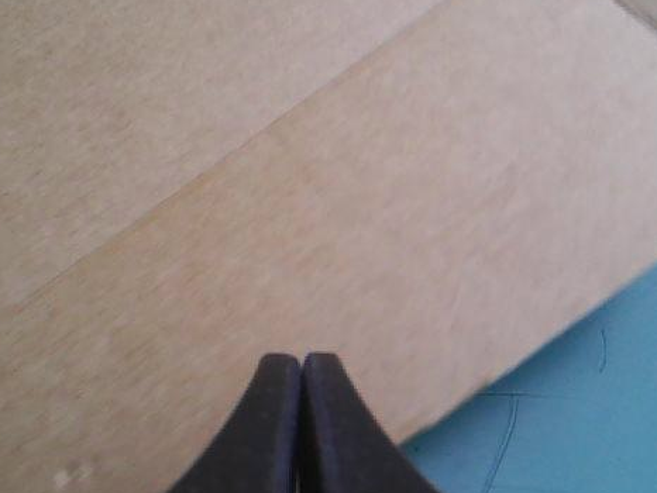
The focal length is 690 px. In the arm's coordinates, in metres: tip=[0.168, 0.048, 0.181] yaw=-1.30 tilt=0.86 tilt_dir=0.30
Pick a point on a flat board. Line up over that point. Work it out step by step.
Flat board: at (195, 128)
Going straight down, the gripper lands at: (304, 486)
Gap right in the image ≈ -0.043 m
Gap up in the image ≈ 0.127 m
Image right, in the arm's axes = (cos(yaw), sin(yaw)) = (cos(-1.30), sin(-1.30)) = (0.267, -0.964)
Image up, in the arm's axes = (-sin(yaw), cos(yaw)) = (0.964, 0.267)
Move = gap right × image right + gap up × image up = -0.043 × (0.267, -0.964) + 0.127 × (0.964, 0.267) = (0.111, 0.075) m
Target = tip + move = (0.168, 0.048) + (0.111, 0.075) = (0.279, 0.123) m
Length of the move = √(0.111² + 0.075²) = 0.134 m
Lined up before moving (within 0.02 m)? 0.134 ≥ 0.02, so no
